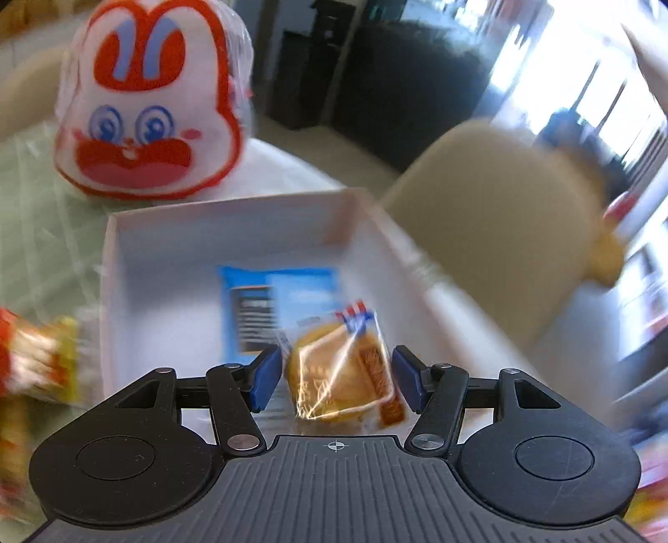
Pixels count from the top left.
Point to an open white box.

<167, 234>

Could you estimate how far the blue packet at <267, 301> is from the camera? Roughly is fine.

Approx. 211mm

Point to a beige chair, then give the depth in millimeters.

<500, 217>, 499mm

